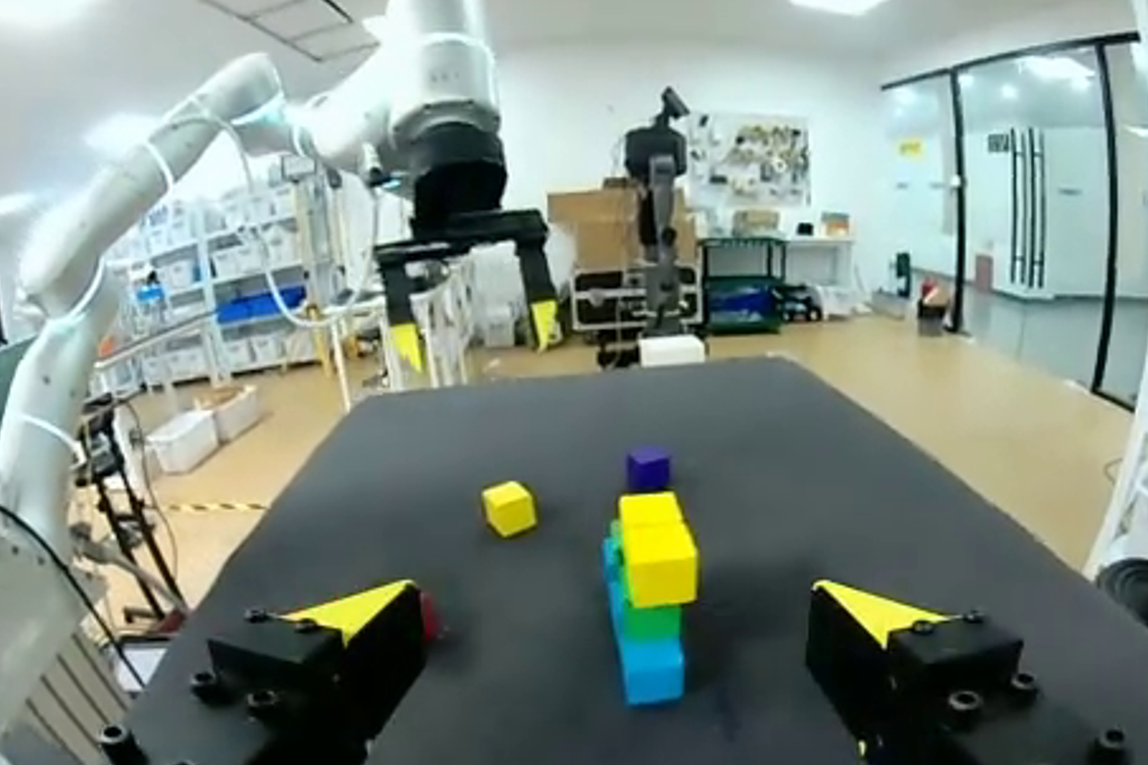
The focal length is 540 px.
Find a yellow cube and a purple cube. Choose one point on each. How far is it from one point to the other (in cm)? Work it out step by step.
Yellow cube: at (660, 558), depth: about 24.0 cm
Purple cube: at (650, 464), depth: about 46.8 cm
Offset across the image: about 1.7 cm
Depth offset = 46.8 - 24.0 = 22.8 cm
Total distance = sqrt(offset across the image^2 + depth offset^2) = sqrt(1.7^2 + 22.8^2) = 22.9 cm
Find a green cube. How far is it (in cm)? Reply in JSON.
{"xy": [644, 621], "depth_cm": 25.8}
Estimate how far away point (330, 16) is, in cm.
243.8
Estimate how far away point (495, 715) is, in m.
0.25
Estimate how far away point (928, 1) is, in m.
2.61
